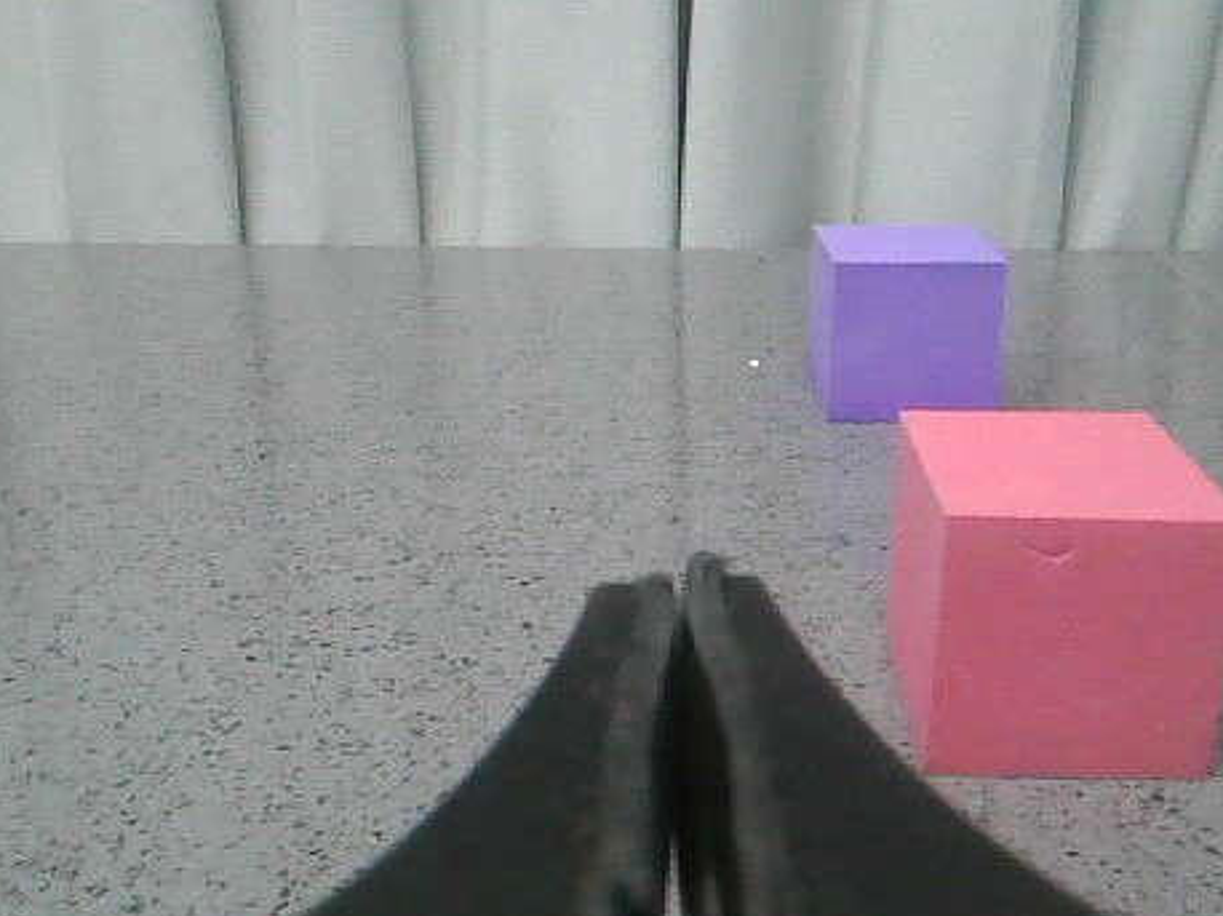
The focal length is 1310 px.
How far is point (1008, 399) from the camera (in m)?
0.493
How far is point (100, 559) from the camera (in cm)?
36.7
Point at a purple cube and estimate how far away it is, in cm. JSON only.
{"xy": [906, 300], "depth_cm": 45.6}
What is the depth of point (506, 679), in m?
0.308
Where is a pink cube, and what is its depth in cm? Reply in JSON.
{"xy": [1066, 548], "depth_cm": 25.7}
